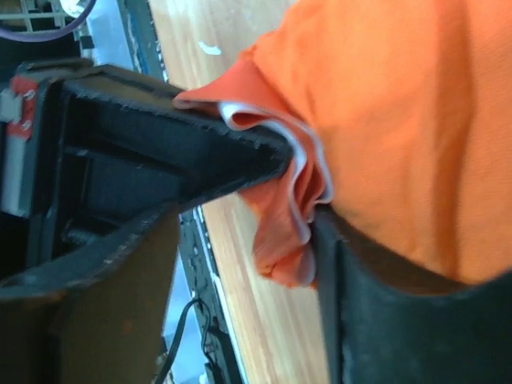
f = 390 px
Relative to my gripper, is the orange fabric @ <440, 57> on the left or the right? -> Right.
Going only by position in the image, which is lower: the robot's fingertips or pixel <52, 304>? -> Pixel <52, 304>.
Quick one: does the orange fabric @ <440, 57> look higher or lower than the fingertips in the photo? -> Higher.
